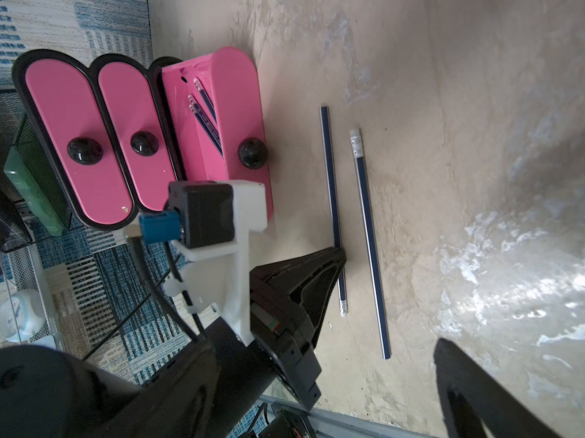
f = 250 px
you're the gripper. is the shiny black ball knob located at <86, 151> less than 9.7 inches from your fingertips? no
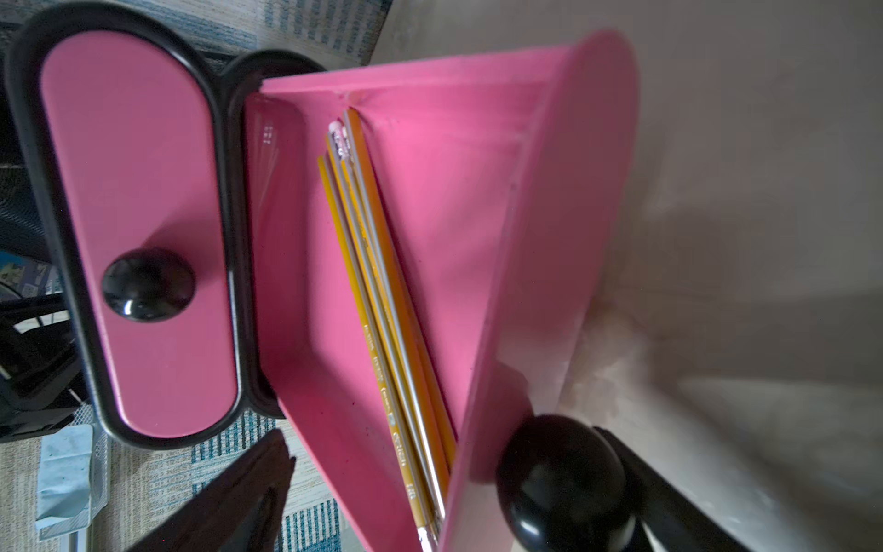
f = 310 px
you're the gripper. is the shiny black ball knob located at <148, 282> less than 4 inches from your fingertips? no
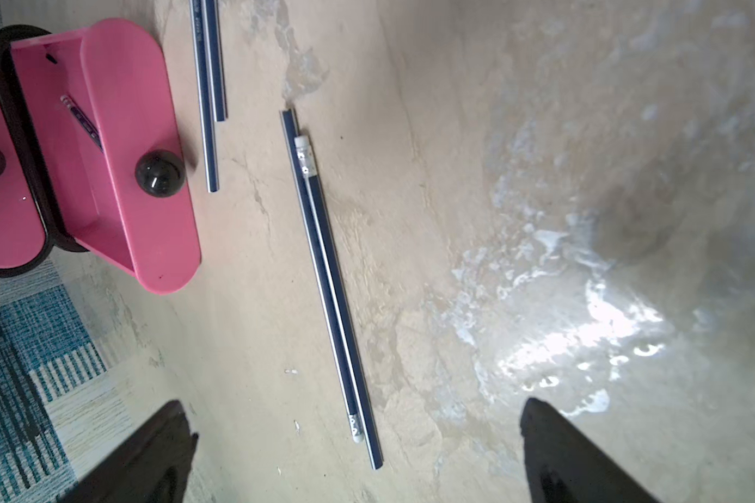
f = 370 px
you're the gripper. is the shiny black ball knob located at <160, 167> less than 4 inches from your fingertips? no
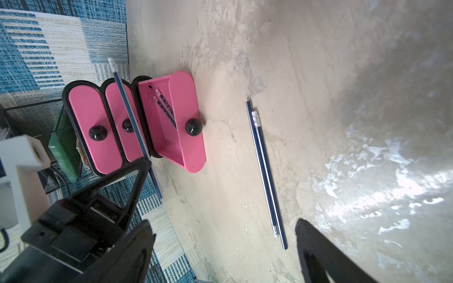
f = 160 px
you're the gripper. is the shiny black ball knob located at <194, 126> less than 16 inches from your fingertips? yes
